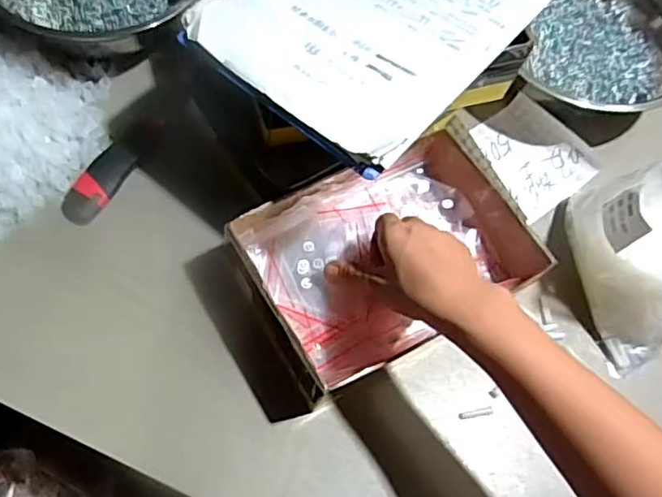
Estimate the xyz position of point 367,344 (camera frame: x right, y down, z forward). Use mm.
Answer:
(30, 87, 533)

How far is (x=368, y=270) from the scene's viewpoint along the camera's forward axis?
502mm

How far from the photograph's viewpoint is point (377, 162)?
457 mm

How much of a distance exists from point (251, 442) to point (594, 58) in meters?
0.600

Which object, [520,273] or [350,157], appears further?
[520,273]

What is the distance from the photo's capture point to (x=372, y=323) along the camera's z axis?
0.536 metres

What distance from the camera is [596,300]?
60.3 centimetres

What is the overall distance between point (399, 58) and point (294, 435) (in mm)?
336

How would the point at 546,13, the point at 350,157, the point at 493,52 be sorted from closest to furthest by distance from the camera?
the point at 350,157, the point at 493,52, the point at 546,13

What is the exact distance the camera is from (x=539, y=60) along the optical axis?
0.734 metres

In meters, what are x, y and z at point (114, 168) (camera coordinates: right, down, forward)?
(-0.224, -0.082, 0.588)

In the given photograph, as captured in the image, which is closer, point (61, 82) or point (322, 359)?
point (322, 359)

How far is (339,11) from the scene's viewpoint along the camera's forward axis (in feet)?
1.732

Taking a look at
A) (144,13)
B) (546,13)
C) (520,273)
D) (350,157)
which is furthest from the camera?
(546,13)

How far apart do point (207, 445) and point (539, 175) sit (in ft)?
1.505

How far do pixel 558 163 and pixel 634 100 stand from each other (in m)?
0.121

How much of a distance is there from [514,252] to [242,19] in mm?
328

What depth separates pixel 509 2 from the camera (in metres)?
0.553

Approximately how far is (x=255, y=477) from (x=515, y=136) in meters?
0.469

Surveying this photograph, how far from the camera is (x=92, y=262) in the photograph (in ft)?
1.824

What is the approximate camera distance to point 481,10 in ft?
1.787

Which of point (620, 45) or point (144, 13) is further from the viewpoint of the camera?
point (620, 45)

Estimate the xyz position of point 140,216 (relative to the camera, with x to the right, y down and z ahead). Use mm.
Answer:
(-192, -32, 573)
